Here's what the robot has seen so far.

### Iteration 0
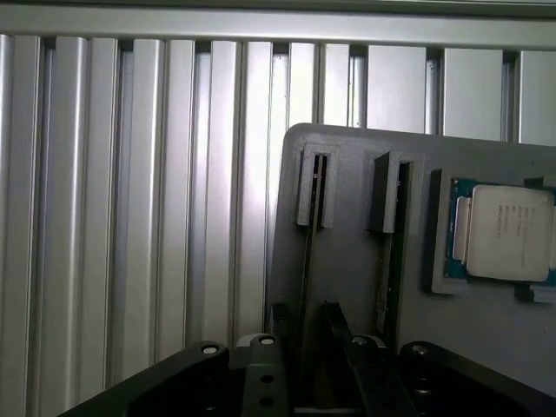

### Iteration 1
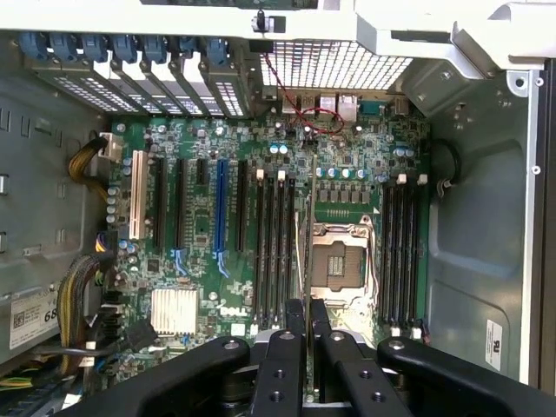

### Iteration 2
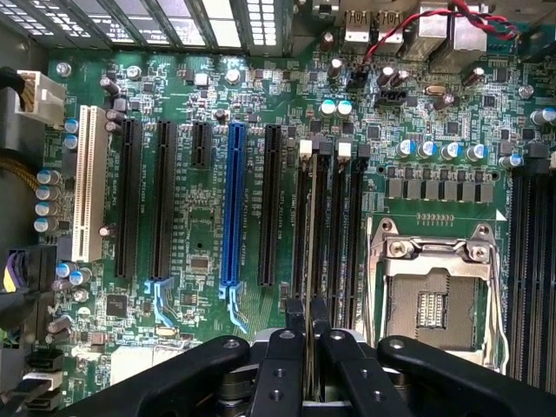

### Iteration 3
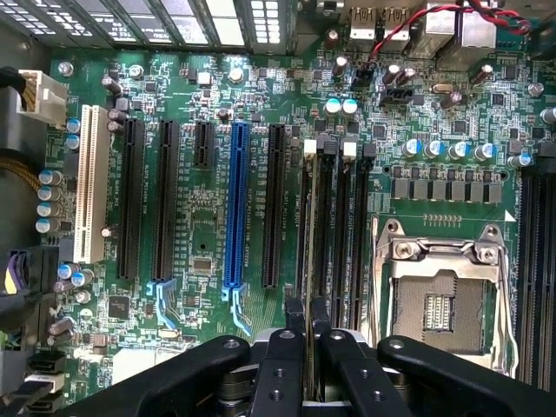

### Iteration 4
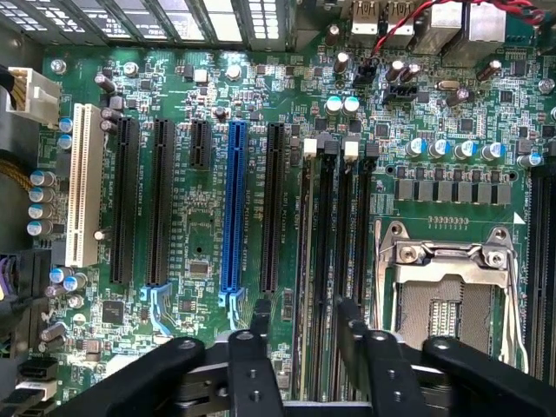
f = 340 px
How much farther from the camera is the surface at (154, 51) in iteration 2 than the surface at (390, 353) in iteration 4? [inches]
4.1
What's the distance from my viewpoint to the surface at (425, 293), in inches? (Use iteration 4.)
7.1
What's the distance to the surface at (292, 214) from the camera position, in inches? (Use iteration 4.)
7.4
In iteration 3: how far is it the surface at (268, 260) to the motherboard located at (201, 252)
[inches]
1.6
